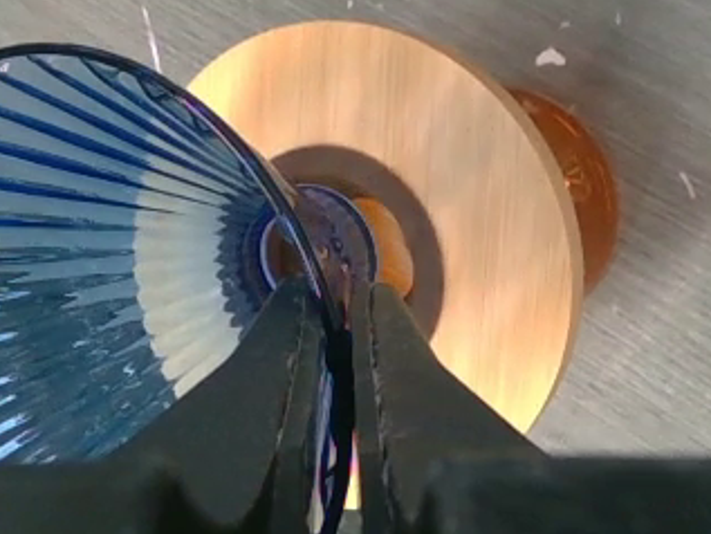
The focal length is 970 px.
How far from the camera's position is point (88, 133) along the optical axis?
16.1cm

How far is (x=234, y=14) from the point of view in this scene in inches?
15.64

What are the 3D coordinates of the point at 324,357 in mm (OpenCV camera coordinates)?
(-4, 10, 115)

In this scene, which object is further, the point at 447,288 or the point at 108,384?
the point at 447,288

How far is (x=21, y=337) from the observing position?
171 millimetres

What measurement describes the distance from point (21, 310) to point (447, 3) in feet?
0.759

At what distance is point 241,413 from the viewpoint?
9.1 centimetres

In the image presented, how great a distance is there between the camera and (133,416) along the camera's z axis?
179 mm

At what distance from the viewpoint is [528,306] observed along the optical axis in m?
0.214

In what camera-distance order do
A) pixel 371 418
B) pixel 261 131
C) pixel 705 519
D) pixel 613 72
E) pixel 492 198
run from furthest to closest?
pixel 613 72
pixel 261 131
pixel 492 198
pixel 371 418
pixel 705 519

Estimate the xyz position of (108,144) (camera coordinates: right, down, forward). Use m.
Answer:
(-0.042, -0.021, 0.164)

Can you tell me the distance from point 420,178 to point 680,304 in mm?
156

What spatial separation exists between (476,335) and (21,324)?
99 mm

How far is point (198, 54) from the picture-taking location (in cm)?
40.9

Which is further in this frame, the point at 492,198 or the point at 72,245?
the point at 492,198

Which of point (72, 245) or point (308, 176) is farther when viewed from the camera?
point (308, 176)

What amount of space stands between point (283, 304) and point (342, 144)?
4.08 inches

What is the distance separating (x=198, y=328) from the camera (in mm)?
189

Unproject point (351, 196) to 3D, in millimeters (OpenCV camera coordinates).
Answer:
(-1, -17, 228)

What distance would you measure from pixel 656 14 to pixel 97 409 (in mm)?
235

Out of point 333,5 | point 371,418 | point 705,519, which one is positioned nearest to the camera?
point 705,519

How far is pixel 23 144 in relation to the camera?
0.521ft

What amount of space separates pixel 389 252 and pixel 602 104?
145 millimetres
